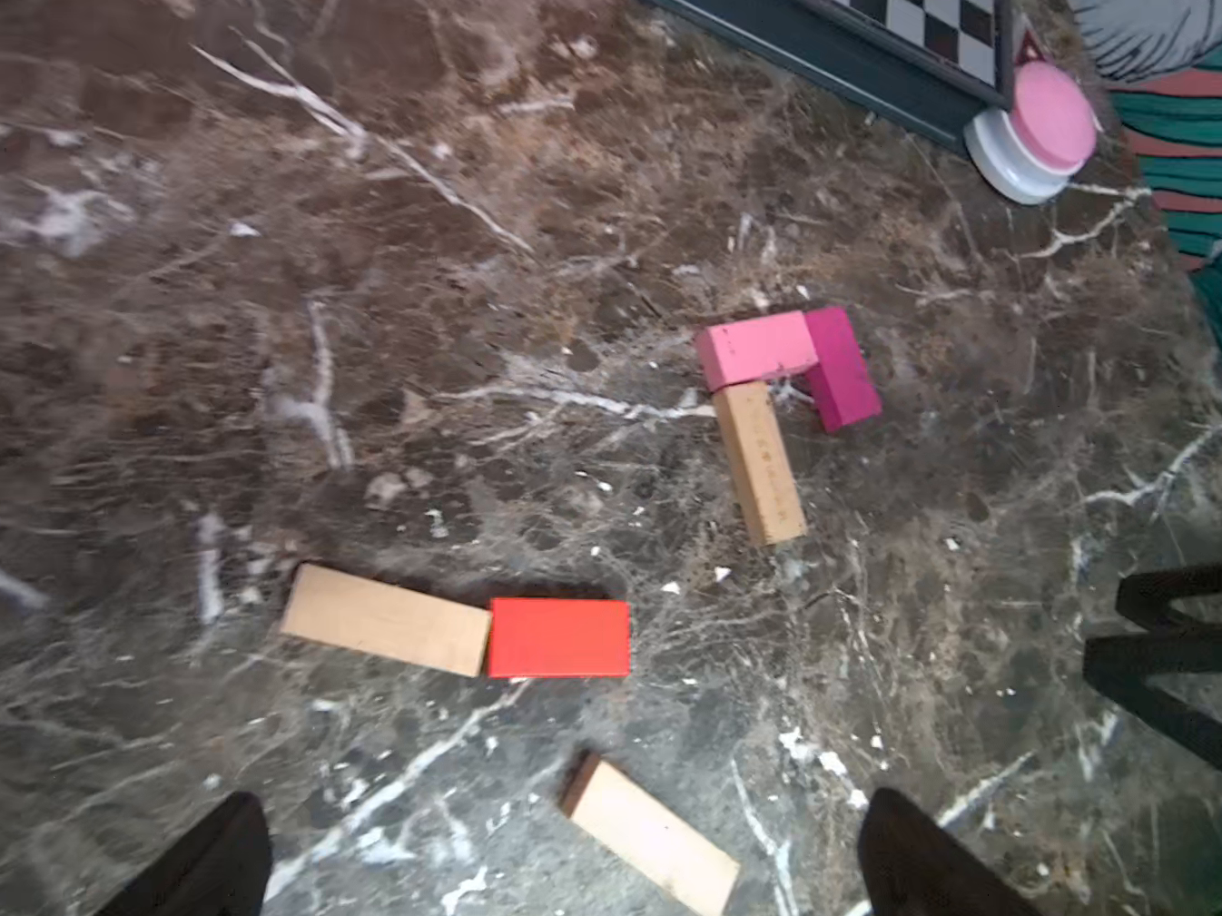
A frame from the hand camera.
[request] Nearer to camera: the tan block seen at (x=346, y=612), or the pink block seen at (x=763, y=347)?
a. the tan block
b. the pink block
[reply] a
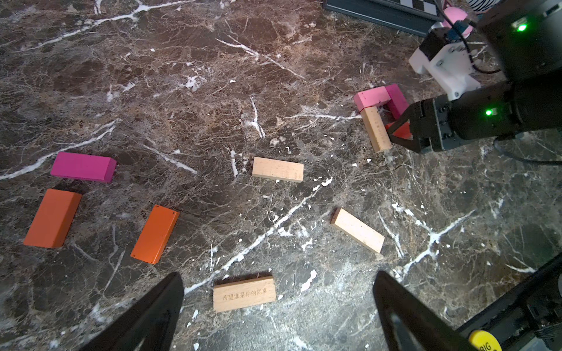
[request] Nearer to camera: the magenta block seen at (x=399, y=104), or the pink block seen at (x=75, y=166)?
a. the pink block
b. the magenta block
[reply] a
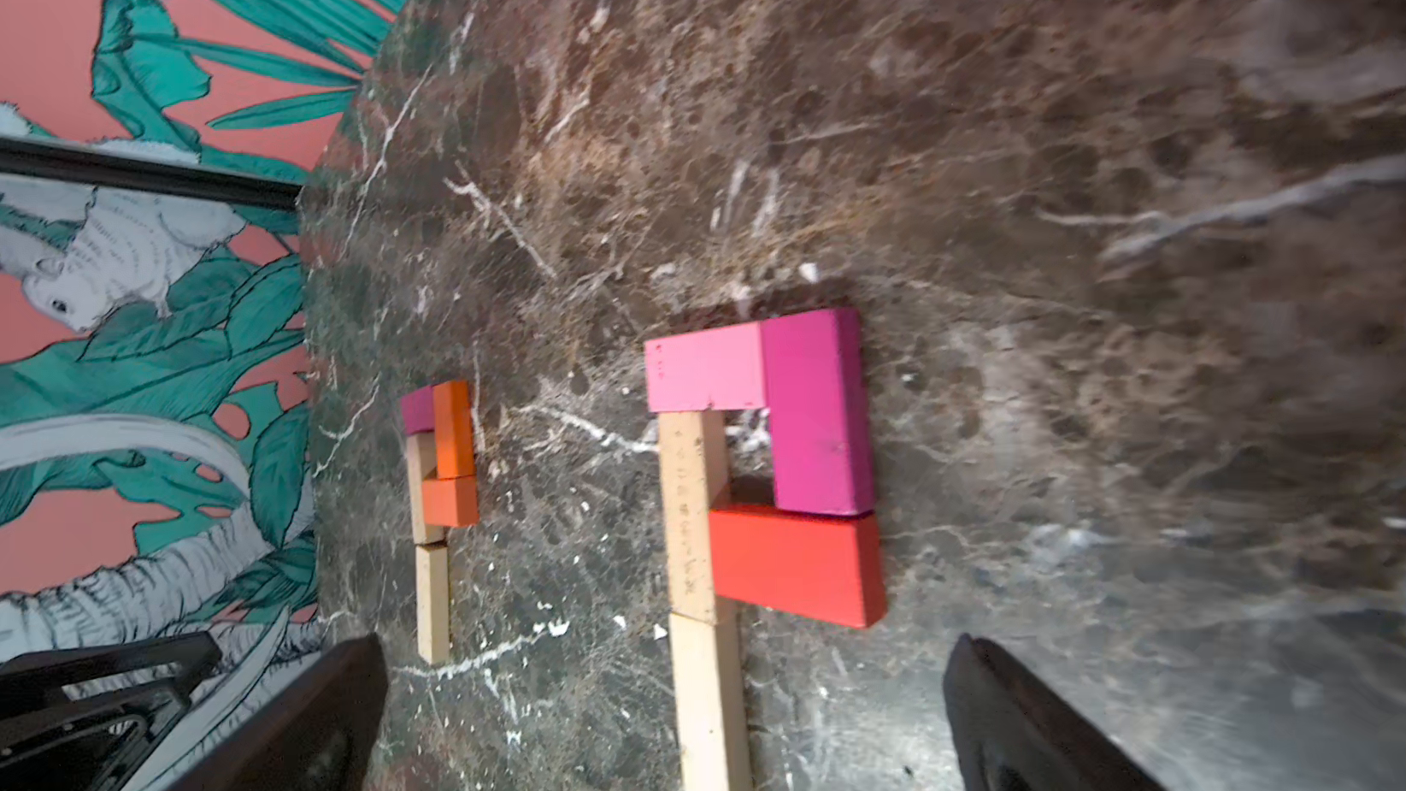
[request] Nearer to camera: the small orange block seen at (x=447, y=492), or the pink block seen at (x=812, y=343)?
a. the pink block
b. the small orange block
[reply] a
